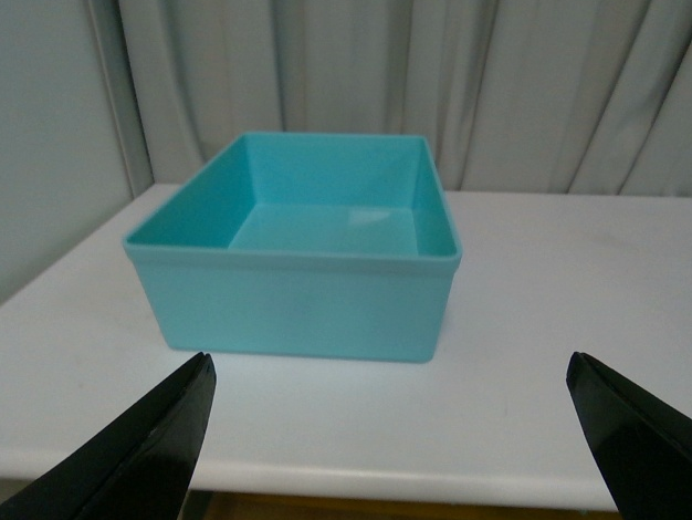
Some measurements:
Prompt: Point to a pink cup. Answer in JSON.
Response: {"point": null}

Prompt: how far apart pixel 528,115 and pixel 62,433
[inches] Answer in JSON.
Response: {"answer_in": 24.6}

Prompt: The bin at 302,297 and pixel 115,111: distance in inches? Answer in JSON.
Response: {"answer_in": 17.6}

